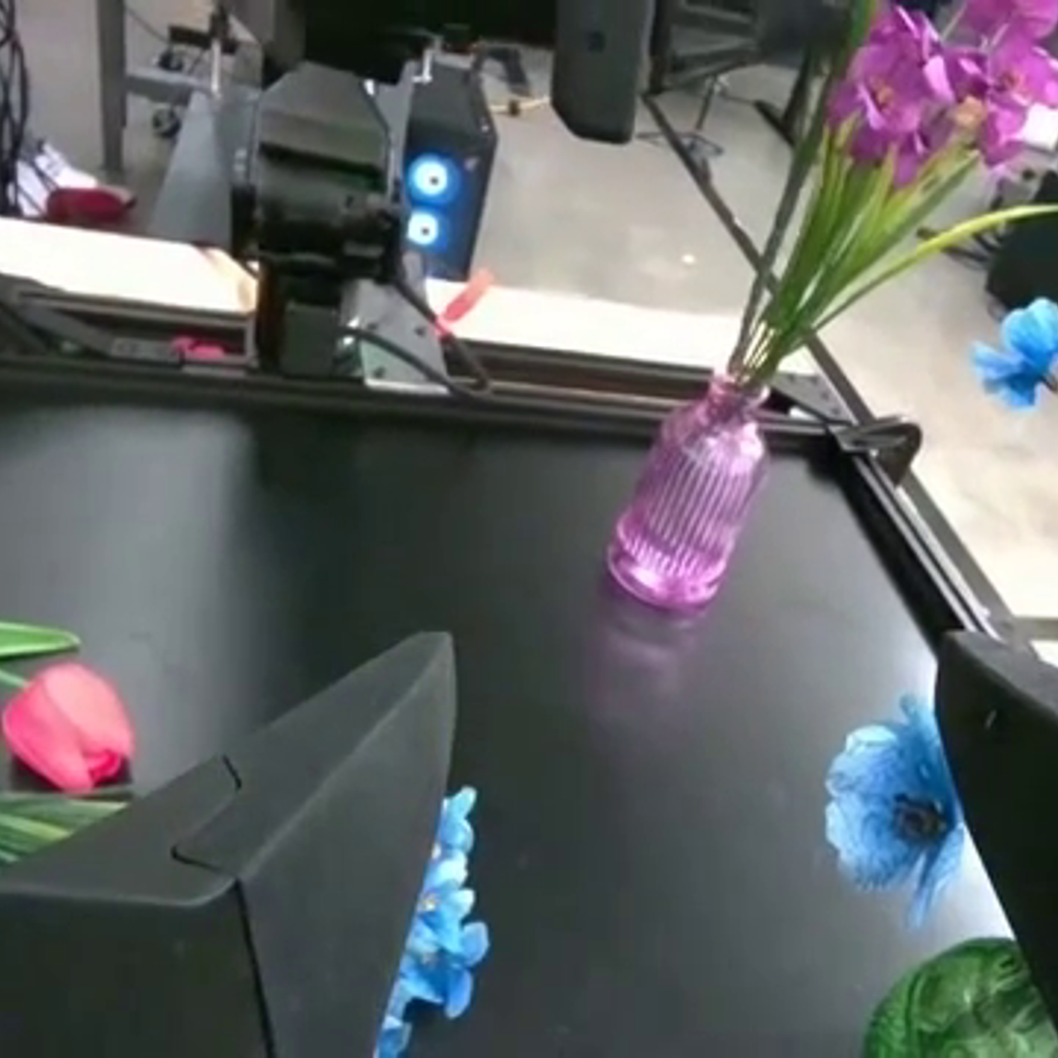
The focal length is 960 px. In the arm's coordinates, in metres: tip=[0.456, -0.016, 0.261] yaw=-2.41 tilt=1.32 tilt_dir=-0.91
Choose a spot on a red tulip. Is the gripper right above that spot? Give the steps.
Red tulip: pixel (66, 721)
Spot straight below the gripper: below the image
Offset right in the image ~ -0.157 m
Offset up in the image ~ 0.153 m
Image right, in the arm's axes = (cos(yaw), sin(yaw)) = (cos(-2.41), sin(-2.41)) = (-0.744, -0.668)
Image up, in the arm's axes = (-sin(yaw), cos(yaw)) = (0.668, -0.744)
Move = offset right * image right + offset up * image up = -0.157 * (-0.744, -0.668) + 0.153 * (0.668, -0.744) = (0.219, -0.009) m
New position = tip + move = (0.456, -0.016) + (0.219, -0.009) = (0.675, -0.025) m
Distance to move = sqrt(0.219**2 + (-0.009)**2) = 0.219 m
Lined up (within 0.02 m)? 0.219 >= 0.02, so no
